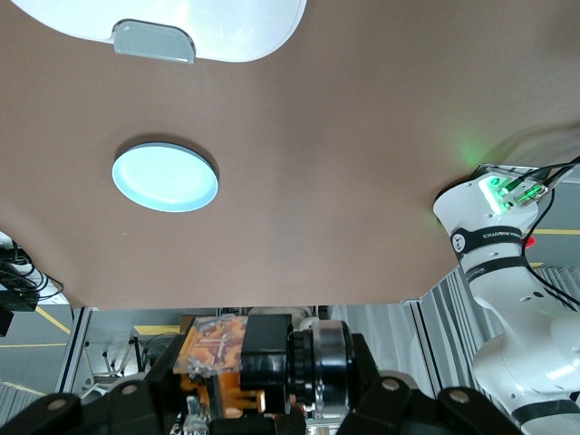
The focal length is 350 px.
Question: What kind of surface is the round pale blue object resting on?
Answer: A plain brown tabletop

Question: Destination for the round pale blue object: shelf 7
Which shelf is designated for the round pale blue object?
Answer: Shelf 7

Question: From the camera's point of view, how much farther is the spot at pixel (165, 177) than the point at (159, 123)? No need to be exact.
Answer: 102 mm.

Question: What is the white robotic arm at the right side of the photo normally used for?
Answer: It is normally used for moving and handling objects automatically.

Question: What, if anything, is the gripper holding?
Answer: Nothing

